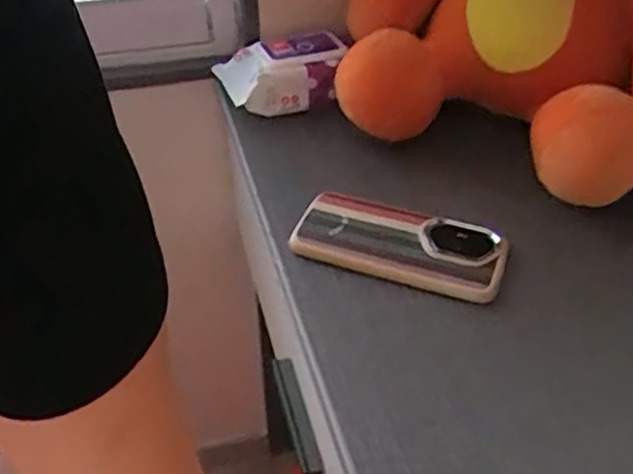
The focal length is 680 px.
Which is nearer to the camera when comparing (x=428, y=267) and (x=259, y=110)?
(x=428, y=267)

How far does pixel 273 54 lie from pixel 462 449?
1.242 feet

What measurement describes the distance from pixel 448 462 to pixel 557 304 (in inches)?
9.88

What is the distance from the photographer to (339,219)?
534 mm

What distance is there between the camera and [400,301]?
1.652ft

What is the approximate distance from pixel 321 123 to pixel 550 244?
231 mm

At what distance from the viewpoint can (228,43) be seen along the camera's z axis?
0.659 m

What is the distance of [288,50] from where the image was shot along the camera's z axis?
0.624m

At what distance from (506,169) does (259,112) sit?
228 millimetres

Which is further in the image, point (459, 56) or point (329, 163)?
point (329, 163)

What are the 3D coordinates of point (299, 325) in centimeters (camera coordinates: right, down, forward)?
(-1.2, 6.3, 47.6)

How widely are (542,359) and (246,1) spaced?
40.7cm

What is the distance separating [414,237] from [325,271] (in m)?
0.074

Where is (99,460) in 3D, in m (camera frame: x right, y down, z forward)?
(-0.078, 0.081, 0.243)

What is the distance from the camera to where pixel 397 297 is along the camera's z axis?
50.4 cm

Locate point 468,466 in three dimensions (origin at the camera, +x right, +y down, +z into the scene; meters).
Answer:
(0.096, 0.145, 0.426)

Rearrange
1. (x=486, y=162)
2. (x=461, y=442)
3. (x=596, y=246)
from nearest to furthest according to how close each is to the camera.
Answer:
1. (x=461, y=442)
2. (x=596, y=246)
3. (x=486, y=162)

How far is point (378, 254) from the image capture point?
515mm

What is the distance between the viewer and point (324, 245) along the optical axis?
52.2 centimetres

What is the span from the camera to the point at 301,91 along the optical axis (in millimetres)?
620

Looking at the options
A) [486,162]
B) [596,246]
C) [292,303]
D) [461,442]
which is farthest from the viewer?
[486,162]

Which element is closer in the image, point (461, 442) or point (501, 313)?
point (461, 442)

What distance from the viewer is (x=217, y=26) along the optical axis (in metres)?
0.653
